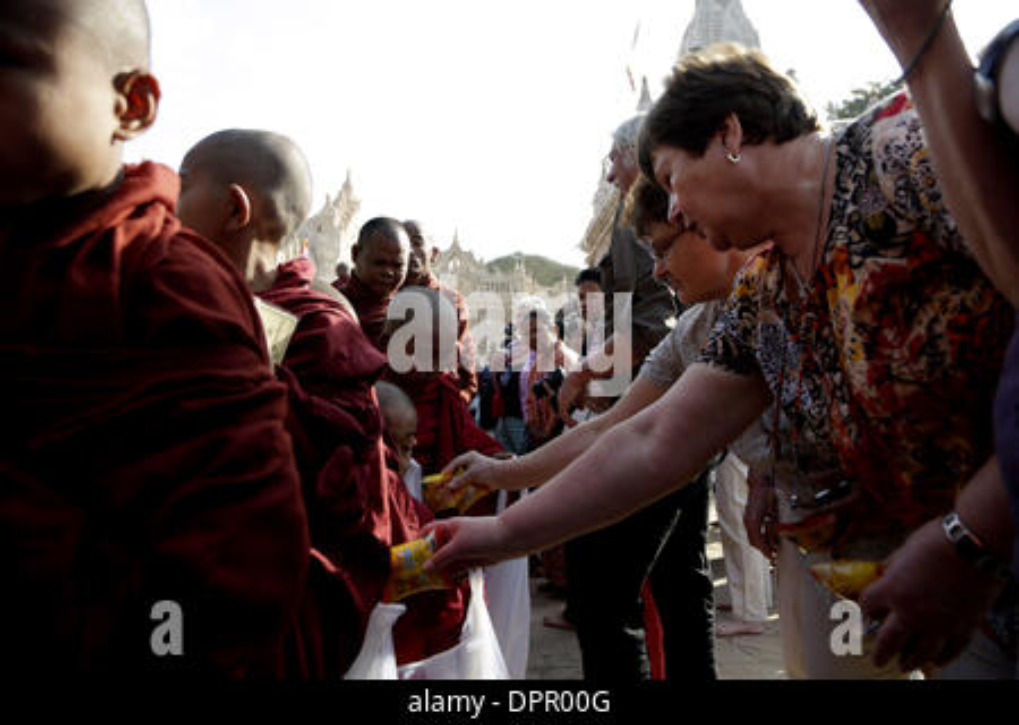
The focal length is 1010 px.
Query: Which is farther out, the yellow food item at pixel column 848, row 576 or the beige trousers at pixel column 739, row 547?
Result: The beige trousers
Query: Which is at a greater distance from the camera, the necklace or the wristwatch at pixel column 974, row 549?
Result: The necklace
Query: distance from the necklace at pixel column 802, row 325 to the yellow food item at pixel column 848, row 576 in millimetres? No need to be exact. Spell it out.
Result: Three hundred twenty-three millimetres
